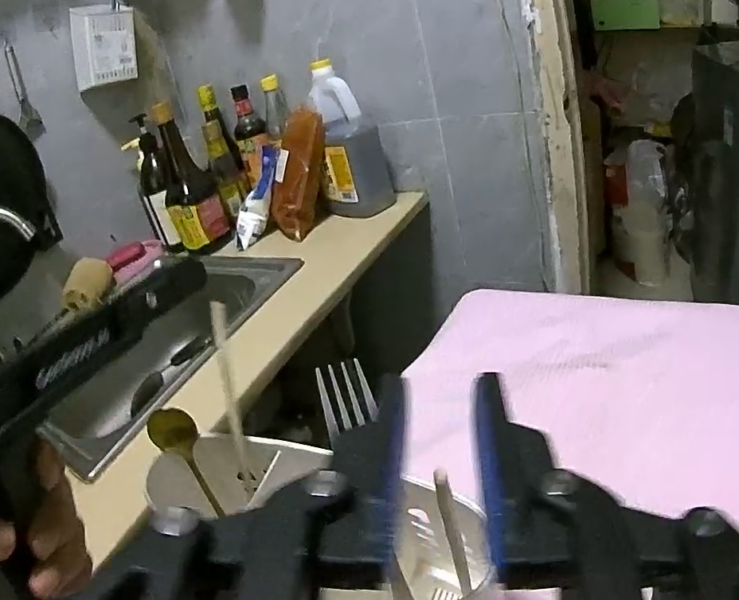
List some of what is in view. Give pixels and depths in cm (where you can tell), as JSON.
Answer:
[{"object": "gold spoon", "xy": [175, 432], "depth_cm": 24.7}, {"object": "pink cloth", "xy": [669, 412], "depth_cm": 31.5}, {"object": "doorway", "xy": [733, 46]}, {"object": "fork", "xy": [346, 400]}, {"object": "pale chopstick", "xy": [451, 531]}]

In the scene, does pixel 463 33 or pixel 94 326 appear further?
pixel 463 33

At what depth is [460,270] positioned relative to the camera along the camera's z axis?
867 millimetres

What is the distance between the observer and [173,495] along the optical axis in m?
0.240

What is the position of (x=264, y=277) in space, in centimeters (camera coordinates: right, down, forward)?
(-14.8, -3.0, 68.1)

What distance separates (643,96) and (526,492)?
1942mm

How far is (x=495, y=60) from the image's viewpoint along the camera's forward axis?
62.6cm

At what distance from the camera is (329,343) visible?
93.1 centimetres

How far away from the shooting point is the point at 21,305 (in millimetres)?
712

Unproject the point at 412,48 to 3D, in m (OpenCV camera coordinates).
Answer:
(0.058, -0.379, 0.669)

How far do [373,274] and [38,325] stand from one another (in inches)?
26.09

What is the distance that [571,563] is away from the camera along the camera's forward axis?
0.203 feet

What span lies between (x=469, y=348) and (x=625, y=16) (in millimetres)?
1573

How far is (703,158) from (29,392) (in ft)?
4.972

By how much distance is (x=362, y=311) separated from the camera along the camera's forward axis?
1.032 m

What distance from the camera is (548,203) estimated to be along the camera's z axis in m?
0.720

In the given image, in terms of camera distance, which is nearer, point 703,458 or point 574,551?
point 574,551

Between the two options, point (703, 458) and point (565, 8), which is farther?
point (565, 8)
